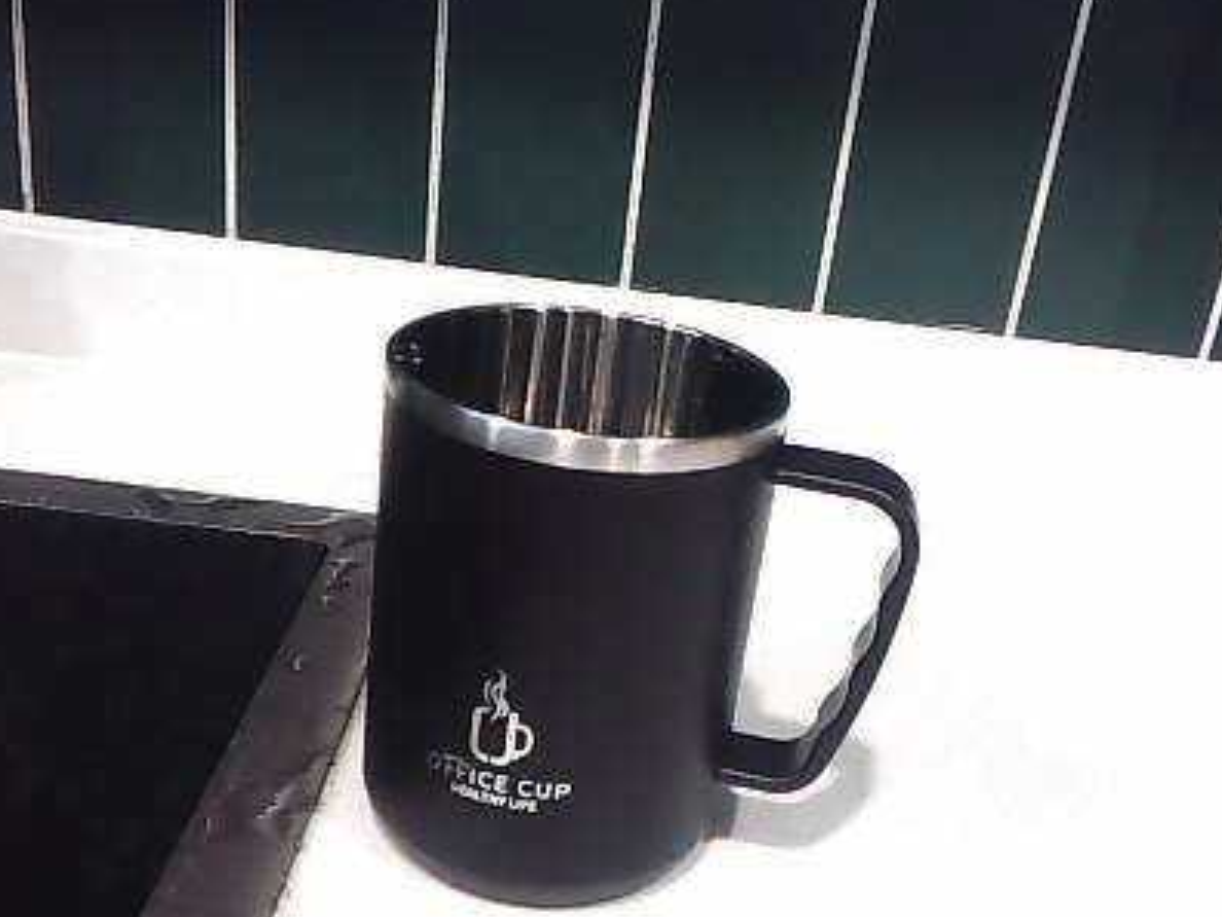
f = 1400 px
Operator: For a two-finger grasp, how wide is the mug at (584, 461)?
Robot: 0.108 meters
Operator: From this vantage point, how far off is the mug at (584, 461)?
Robot: 0.254 meters
